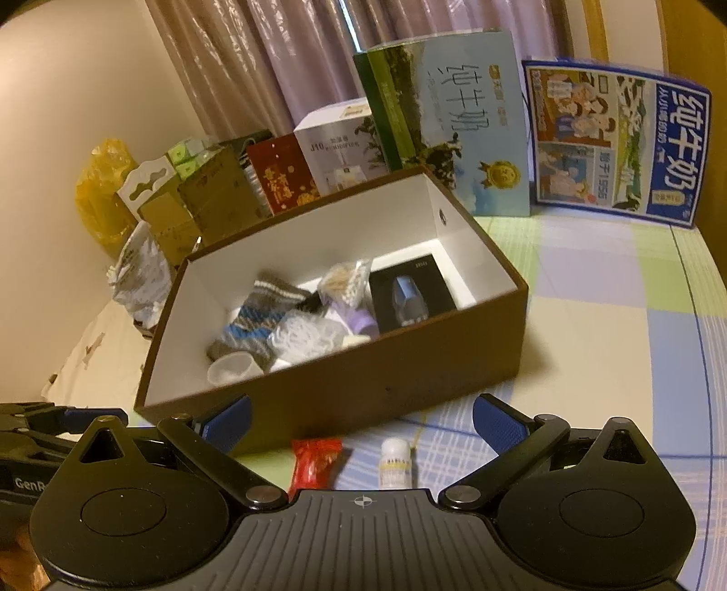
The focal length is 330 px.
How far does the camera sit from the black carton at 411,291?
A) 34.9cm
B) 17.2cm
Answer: A
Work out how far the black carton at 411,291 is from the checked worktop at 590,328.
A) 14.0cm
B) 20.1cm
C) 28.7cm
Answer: B
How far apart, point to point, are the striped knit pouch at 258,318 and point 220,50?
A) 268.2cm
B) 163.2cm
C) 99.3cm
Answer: B
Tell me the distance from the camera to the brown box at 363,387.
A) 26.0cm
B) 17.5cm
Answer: A
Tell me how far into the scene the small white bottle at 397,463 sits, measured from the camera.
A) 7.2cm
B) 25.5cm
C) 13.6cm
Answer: B
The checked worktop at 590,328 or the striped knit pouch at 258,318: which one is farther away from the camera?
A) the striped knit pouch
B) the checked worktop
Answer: A
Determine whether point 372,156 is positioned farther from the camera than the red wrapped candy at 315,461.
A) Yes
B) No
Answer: A
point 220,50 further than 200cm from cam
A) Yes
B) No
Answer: B
